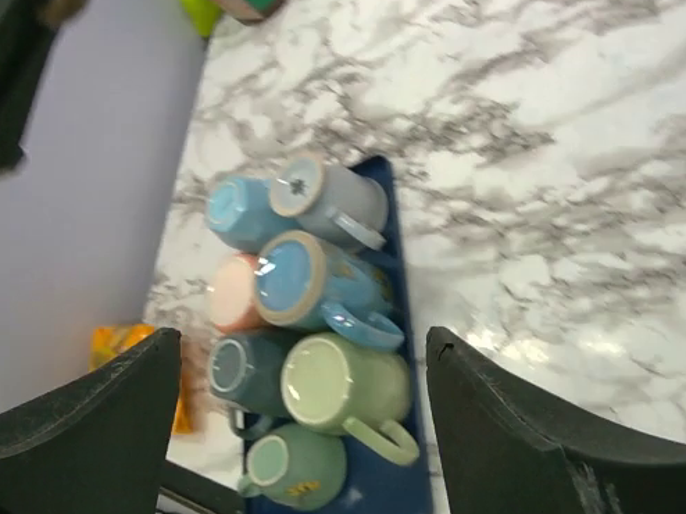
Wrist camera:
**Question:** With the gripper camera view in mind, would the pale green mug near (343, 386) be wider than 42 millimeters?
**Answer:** Yes

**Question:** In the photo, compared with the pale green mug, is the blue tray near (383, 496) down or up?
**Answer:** down

